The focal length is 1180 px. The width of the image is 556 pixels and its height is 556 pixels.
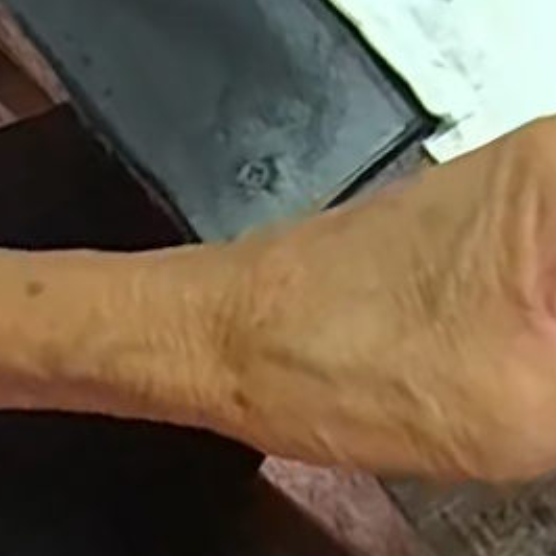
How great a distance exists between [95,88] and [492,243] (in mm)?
123

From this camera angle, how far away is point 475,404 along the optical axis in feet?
0.610

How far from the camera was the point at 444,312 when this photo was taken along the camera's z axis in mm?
188

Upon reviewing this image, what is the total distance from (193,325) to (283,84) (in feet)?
0.274

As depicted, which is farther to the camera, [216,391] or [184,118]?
[184,118]

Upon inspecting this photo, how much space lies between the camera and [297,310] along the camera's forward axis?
0.195m

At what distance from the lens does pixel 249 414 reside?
200 mm

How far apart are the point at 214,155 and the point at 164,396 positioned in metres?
0.077

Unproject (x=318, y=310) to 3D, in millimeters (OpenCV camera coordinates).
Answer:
(7, 5, 193)

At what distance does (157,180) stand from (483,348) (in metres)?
0.108

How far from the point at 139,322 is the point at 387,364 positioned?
0.045 metres

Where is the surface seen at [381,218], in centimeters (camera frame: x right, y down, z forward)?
(1.7, -1.0, 19.5)

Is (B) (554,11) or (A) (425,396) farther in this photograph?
(B) (554,11)

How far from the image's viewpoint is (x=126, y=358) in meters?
0.206

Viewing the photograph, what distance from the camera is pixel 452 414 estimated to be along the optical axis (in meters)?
0.187

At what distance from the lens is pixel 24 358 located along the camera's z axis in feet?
0.705

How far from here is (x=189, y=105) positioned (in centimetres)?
27.1

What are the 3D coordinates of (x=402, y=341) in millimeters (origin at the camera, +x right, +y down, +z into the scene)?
(20, 10, 190)

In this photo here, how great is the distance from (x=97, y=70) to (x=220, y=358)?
0.100 metres

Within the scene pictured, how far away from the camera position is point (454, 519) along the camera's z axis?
10.46 inches
